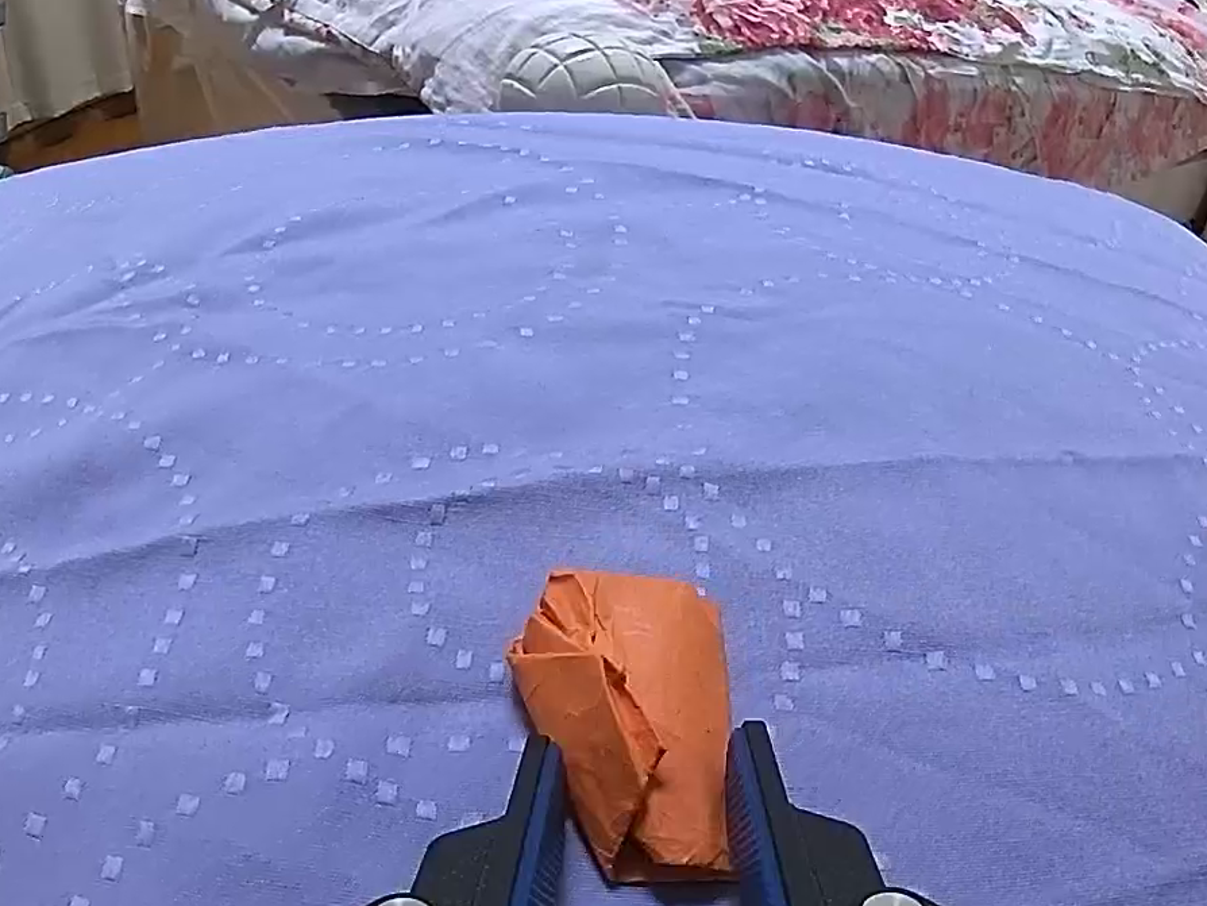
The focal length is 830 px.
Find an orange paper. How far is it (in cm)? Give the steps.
Position in the image: (620, 669)
Edge pixels: (611, 572), (629, 880)
Apparent size = √((629 - 611)² + (880 - 572)²) = 309 px
True size ≈ 5.0 cm
Distance = focal length × true size / apparent size = 830 × 5.0 / 309 = 13.4 cm
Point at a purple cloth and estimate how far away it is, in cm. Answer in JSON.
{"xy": [58, 594], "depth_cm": 14.2}
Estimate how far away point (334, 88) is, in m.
0.528
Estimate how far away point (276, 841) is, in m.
0.117
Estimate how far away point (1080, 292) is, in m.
0.258
